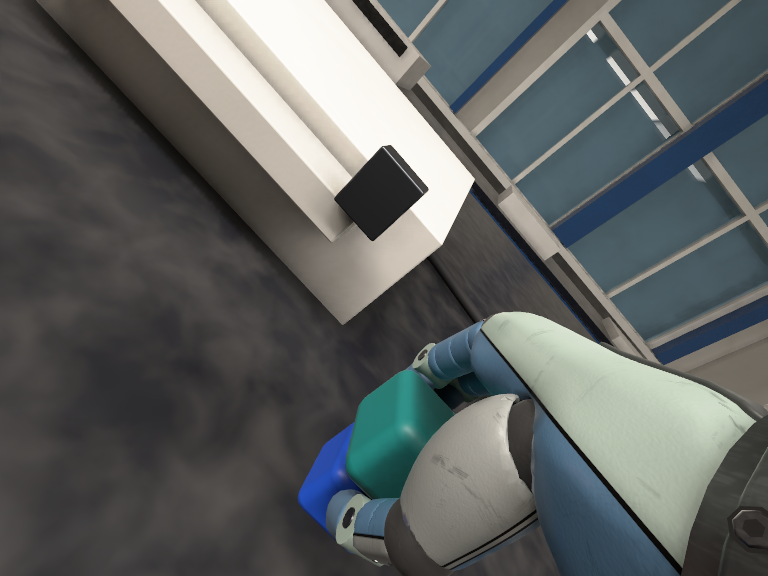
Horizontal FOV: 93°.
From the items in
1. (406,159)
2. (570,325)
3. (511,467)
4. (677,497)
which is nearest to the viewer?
(677,497)

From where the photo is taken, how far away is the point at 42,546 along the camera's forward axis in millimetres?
144

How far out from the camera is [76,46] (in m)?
0.32

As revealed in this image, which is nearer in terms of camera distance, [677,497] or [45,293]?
[677,497]

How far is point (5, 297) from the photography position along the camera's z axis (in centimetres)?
18.2

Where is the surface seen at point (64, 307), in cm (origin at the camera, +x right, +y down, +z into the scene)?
(-17.2, 1.1, 19.8)

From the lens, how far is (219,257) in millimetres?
298

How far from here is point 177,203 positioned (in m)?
0.30

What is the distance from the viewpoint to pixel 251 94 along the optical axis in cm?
25.5

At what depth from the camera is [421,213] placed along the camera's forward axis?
0.31 m

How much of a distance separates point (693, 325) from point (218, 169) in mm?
4085

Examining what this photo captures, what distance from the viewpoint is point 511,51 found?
2.74 meters

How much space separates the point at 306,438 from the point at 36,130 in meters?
0.28

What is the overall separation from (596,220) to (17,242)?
136.24 inches

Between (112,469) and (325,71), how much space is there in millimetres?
355

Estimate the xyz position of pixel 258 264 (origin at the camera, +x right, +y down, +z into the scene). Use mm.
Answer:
(-112, -21, 326)

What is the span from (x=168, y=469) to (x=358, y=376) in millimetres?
170

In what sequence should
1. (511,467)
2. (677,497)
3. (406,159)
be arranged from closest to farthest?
(677,497)
(511,467)
(406,159)

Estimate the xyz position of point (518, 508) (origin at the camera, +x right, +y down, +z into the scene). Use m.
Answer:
(0.025, 0.040, 0.067)

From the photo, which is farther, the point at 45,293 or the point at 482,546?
the point at 45,293

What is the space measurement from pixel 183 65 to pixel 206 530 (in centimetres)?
28.8

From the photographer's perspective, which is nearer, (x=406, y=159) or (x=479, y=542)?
(x=479, y=542)

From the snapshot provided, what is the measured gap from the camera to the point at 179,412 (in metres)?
0.21
